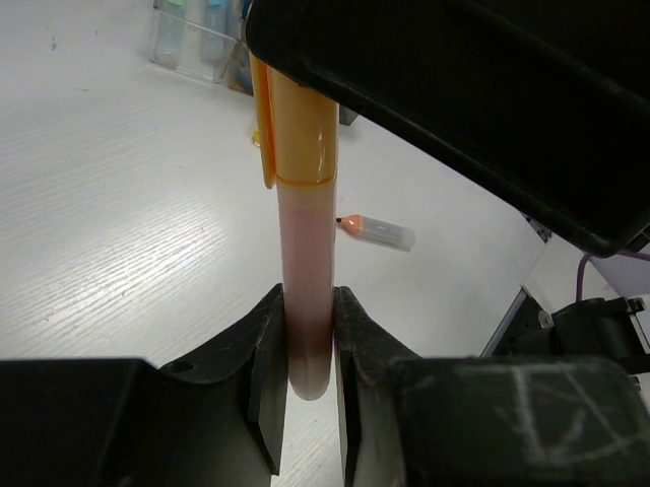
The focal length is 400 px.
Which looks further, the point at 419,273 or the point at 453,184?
the point at 453,184

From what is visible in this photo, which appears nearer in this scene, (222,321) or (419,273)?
(222,321)

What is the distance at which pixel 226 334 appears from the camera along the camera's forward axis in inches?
3.68

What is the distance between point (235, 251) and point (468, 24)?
0.31m

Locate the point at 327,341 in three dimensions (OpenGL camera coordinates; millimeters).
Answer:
(0, -21, -91)

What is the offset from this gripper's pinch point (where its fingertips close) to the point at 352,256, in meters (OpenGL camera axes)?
(0.032, 0.009, -0.274)

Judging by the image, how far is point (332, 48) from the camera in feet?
0.23

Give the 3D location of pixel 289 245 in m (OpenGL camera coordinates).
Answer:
(-0.010, 0.001, -0.104)

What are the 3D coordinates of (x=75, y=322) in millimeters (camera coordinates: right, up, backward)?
(-177, -51, -276)

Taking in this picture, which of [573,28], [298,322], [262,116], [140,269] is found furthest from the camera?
[140,269]

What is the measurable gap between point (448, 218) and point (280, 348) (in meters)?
0.48

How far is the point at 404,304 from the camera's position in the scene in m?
0.43

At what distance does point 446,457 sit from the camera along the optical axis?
0.098 feet

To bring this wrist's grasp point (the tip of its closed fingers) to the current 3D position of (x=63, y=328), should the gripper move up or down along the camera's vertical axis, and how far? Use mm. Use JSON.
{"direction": "down", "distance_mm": 38}

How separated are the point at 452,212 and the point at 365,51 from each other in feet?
1.63

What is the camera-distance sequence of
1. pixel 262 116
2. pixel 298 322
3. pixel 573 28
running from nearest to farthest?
pixel 573 28
pixel 262 116
pixel 298 322

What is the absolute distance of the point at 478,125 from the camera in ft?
0.24

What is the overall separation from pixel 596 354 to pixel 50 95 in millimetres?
535

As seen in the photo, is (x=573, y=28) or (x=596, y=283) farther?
(x=596, y=283)

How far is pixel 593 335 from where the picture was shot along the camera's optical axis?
0.36 metres

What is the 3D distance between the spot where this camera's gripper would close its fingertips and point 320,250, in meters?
0.05

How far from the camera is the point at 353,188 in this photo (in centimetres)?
46.6

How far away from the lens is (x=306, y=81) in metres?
0.07

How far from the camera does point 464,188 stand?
22.77 inches

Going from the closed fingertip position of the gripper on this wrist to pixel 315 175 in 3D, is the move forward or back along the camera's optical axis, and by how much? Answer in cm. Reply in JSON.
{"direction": "back", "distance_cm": 5.7}

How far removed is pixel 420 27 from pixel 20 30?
1.403 ft

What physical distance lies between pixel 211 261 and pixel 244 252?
32 millimetres
